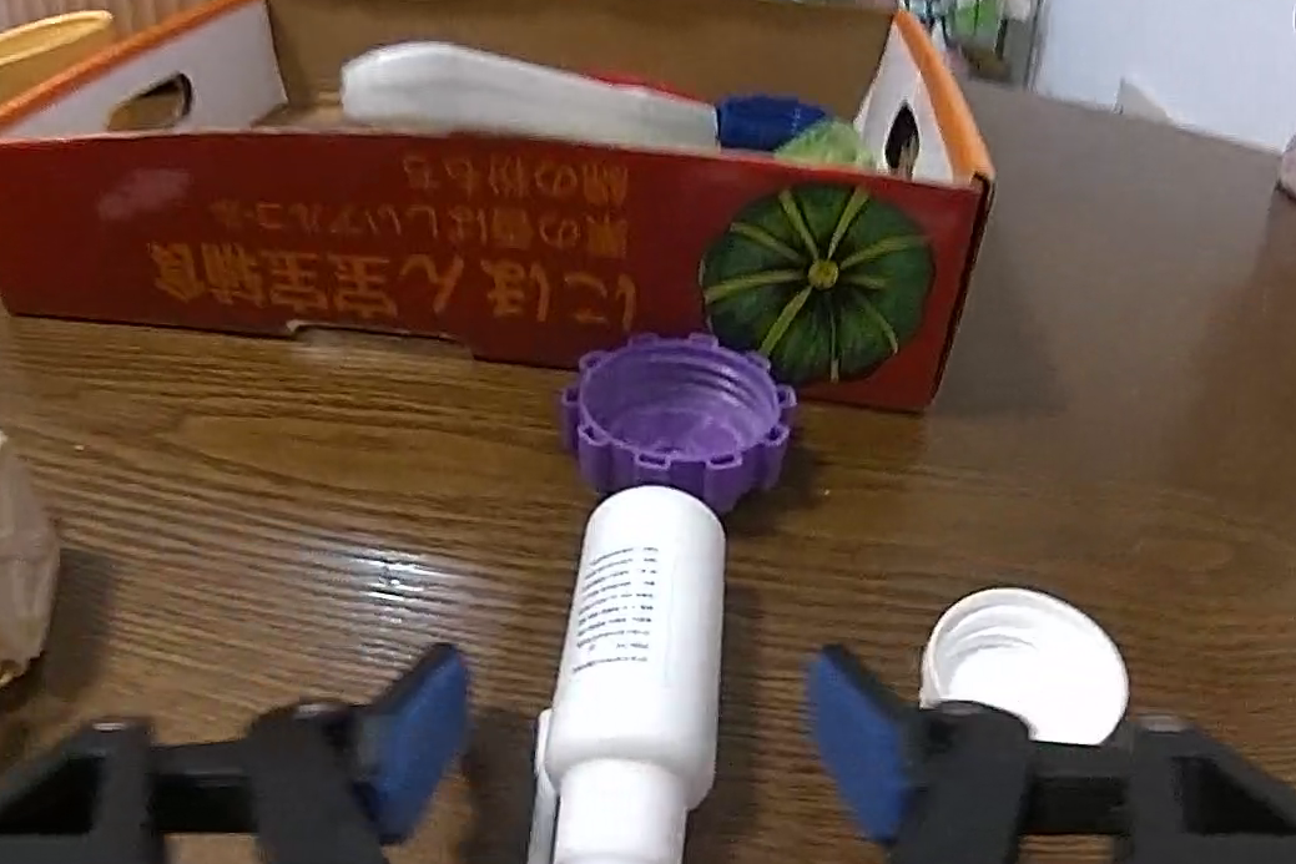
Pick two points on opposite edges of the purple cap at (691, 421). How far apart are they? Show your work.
True span ≈ 5.3 cm
Edges: (562, 400), (790, 438)
Span in the image = √((790 - 562)² + (438 - 400)²) = 231 px
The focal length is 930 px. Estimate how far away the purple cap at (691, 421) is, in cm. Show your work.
Depth = focal length × true span / span in the image = 930 × 5.3 / 231 = 21.3 cm
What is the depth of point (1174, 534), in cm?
21.7
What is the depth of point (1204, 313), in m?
0.32
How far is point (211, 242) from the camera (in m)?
0.25
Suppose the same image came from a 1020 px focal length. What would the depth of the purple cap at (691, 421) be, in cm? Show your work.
Depth = focal length × true span / span in the image = 1020 × 5.3 / 231 = 23.4 cm
